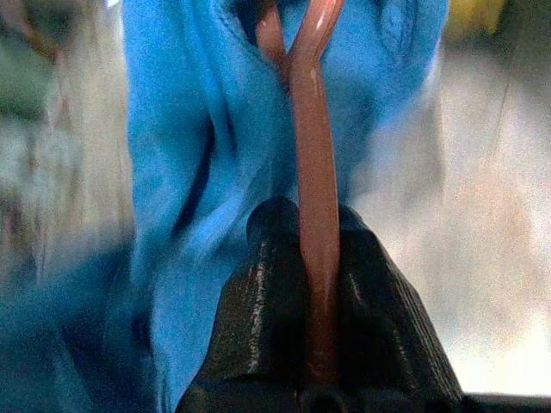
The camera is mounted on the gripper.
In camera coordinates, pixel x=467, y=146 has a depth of 0.78 m.
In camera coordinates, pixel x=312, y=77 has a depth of 0.08 m.
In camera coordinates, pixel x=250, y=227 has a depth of 0.08 m.
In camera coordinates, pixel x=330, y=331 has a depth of 0.06 m.
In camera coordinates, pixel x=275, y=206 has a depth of 0.08 m.
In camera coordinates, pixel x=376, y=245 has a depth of 0.07 m.
